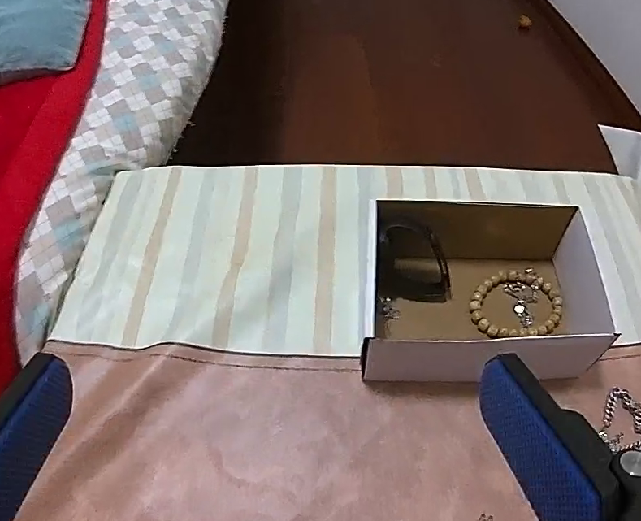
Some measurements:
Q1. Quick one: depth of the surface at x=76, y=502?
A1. 0.302 m

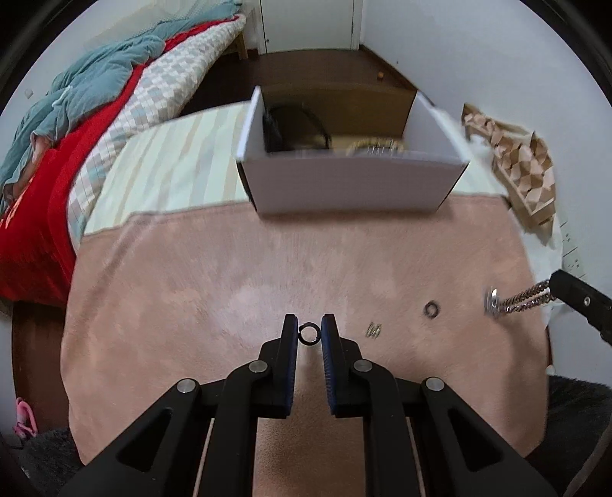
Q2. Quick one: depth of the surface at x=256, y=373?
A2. 0.069 m

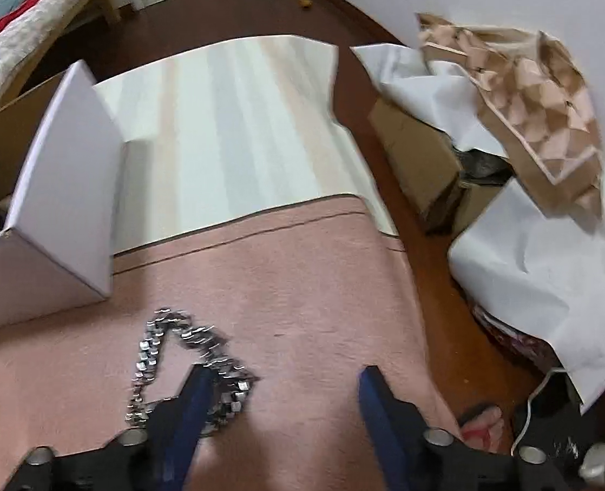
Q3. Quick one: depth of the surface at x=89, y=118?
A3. 0.146 m

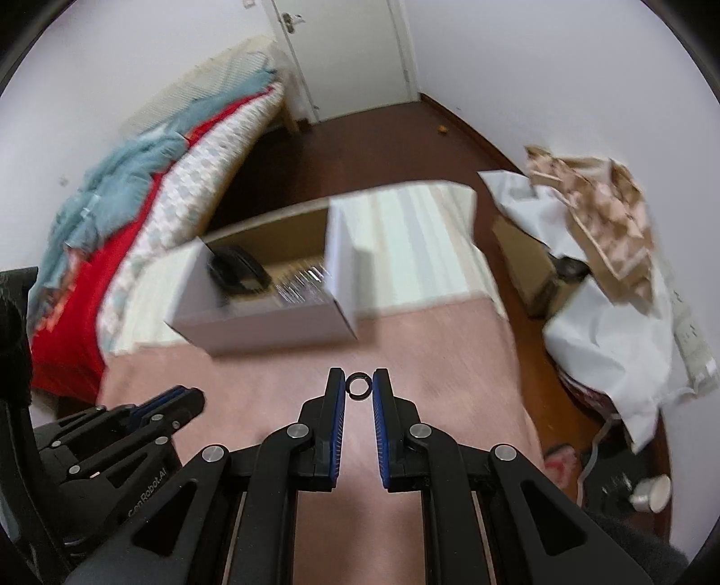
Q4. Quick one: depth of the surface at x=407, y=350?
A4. 0.236 m

